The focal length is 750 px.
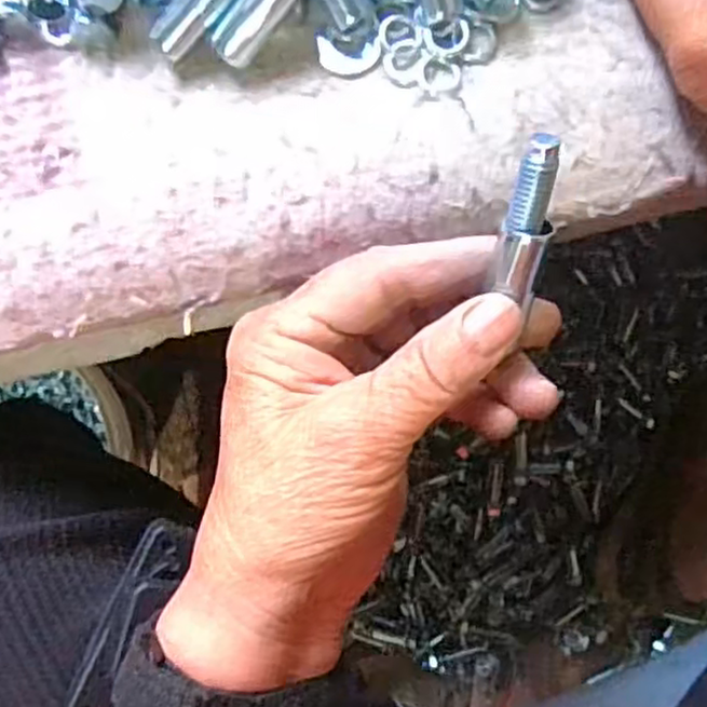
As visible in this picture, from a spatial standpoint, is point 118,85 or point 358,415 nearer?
point 358,415

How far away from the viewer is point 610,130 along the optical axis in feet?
0.792

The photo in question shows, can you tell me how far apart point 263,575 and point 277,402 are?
0.154 ft

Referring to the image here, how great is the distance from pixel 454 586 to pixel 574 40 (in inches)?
19.08

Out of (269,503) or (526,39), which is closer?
(269,503)

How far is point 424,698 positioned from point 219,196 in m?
0.559

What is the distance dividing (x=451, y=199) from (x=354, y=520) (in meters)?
0.106

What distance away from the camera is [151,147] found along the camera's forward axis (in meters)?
0.241

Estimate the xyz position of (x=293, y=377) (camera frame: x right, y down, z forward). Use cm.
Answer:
(-1.6, 0.7, 20.3)

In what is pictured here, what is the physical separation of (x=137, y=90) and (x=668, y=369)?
594 mm

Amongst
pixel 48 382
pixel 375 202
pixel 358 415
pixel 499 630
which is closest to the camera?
pixel 358 415

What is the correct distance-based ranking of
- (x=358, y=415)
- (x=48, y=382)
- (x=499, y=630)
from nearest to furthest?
(x=358, y=415) → (x=48, y=382) → (x=499, y=630)

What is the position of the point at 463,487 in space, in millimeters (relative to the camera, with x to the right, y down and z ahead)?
(92, 112, 613)

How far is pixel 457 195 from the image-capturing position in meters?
0.237

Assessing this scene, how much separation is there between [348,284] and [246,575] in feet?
0.276

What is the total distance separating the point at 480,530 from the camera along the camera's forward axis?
0.615 metres

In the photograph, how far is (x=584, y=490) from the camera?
0.648 meters

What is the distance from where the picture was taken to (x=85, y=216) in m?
0.233

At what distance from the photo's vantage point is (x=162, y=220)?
0.769ft

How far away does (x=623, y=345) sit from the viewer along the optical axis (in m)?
0.696

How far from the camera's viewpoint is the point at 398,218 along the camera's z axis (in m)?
0.236

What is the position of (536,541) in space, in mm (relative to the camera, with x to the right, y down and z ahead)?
(155, 160, 622)

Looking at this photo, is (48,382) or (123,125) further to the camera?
(48,382)
